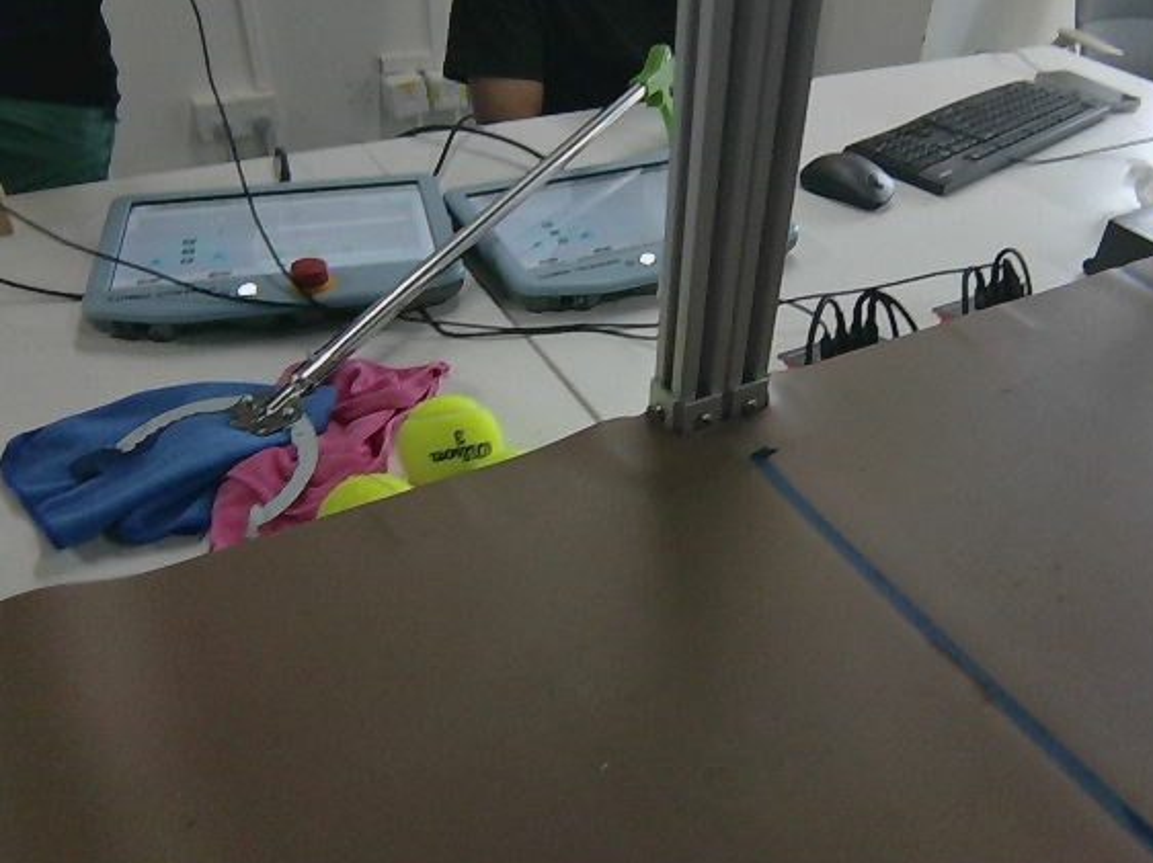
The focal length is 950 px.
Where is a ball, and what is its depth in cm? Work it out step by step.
Location: (358, 486)
Edges: (320, 502), (398, 477)
Apparent size = √((398 − 320)² + (502 − 477)²) = 82 px
Physical size ≈ 4.8 cm
Depth = focal length × physical size ÷ apparent size = 950 × 4.8 ÷ 82 = 55.6 cm
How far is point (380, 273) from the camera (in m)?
0.853
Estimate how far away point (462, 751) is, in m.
0.391
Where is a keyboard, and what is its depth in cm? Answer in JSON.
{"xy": [965, 142], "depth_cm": 124.3}
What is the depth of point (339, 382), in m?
0.727
